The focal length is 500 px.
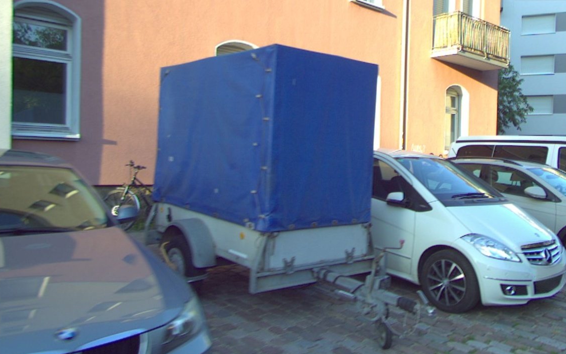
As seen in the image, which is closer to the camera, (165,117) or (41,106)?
(165,117)

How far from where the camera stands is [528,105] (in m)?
35.8

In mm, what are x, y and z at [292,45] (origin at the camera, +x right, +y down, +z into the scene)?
(77, -1068, 4179)

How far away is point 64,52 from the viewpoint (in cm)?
822

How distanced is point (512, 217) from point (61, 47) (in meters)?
7.22

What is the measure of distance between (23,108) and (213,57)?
4588mm

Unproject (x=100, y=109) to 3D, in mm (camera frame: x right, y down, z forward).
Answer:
(-3039, -1082, 8321)

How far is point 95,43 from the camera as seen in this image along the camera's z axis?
26.8 ft

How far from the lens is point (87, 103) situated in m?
8.18

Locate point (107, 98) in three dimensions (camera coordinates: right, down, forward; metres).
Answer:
(-2.93, -1.27, 8.35)

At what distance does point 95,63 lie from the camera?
8184 millimetres

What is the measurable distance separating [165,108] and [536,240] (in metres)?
4.22

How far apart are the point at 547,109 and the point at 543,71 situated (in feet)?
8.58

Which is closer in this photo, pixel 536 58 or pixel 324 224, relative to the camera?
pixel 324 224

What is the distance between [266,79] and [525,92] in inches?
1278

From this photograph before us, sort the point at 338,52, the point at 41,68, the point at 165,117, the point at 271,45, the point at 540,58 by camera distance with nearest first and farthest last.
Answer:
the point at 271,45 < the point at 338,52 < the point at 165,117 < the point at 41,68 < the point at 540,58

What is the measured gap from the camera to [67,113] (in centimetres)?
833

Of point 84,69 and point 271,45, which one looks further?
point 84,69

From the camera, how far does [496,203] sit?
5.32 metres

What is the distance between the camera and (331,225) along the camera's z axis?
4643mm

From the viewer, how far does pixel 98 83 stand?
823 cm

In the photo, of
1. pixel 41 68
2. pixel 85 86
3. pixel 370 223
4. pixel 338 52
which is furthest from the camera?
pixel 41 68

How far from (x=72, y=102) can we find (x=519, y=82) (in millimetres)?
28211
